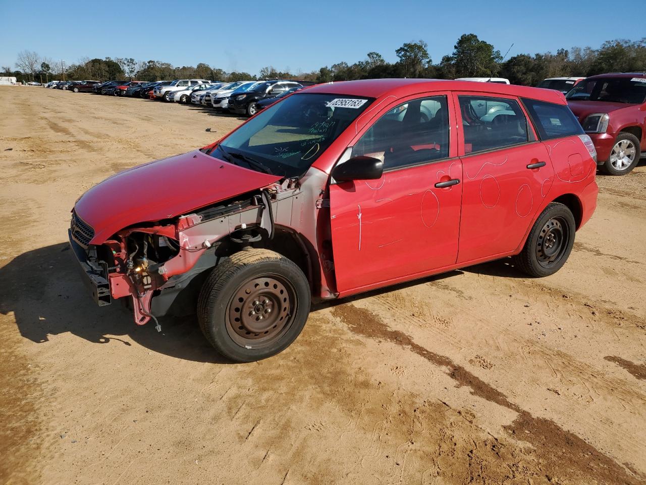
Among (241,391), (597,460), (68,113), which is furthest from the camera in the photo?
(68,113)

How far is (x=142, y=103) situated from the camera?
32.3m

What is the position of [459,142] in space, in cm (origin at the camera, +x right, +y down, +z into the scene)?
(113, -83, 404)

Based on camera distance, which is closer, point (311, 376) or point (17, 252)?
point (311, 376)

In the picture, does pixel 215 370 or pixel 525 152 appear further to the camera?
pixel 525 152

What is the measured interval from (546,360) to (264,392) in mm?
2104

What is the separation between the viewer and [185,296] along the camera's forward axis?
3326 millimetres

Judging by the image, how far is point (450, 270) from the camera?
4.26 meters

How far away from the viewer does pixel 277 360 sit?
11.7 ft

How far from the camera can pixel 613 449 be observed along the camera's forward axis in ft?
9.11

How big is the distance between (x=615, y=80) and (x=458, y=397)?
10.2 metres

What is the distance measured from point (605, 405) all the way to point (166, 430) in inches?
109

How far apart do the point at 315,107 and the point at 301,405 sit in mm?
2457

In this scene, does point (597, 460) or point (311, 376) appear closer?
point (597, 460)

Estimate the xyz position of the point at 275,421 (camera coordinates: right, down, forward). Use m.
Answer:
(-0.29, 1.09, 2.94)

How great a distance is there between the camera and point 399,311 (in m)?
4.28

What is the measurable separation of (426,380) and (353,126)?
191 cm

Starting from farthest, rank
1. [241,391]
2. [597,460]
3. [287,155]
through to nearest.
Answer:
[287,155]
[241,391]
[597,460]

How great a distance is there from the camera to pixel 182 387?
10.6 ft

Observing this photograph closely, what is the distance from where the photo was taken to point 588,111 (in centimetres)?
1005

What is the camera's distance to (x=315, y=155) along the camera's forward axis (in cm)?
357

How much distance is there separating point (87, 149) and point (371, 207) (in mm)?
11011

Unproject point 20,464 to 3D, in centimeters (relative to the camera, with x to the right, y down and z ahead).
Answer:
(-160, 117, 256)
